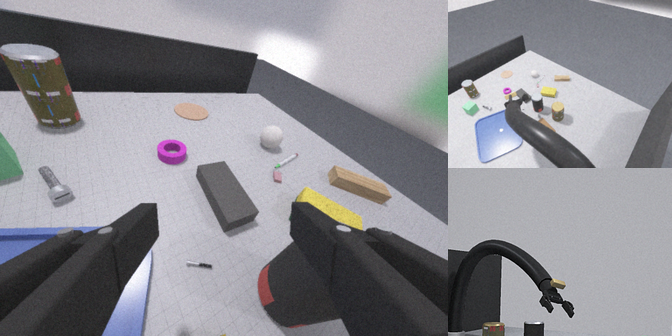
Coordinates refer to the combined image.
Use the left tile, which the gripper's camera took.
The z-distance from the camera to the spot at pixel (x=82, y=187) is 253 millimeters.
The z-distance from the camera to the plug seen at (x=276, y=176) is 362 millimeters.
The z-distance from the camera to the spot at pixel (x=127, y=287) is 181 millimeters.
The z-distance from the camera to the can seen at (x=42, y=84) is 274 millimeters.
